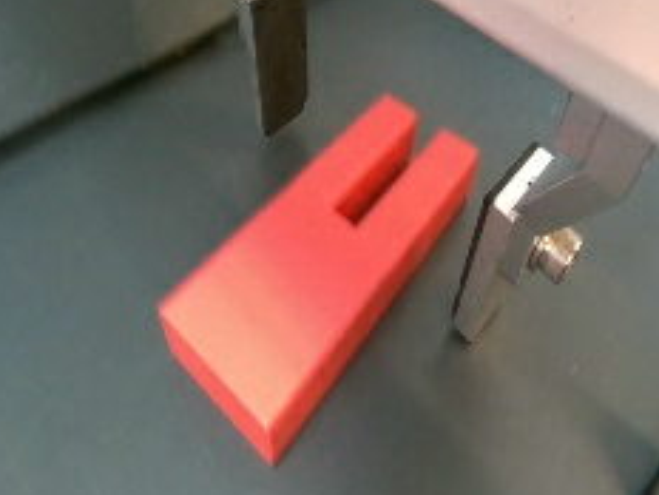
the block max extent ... 10.0 cm
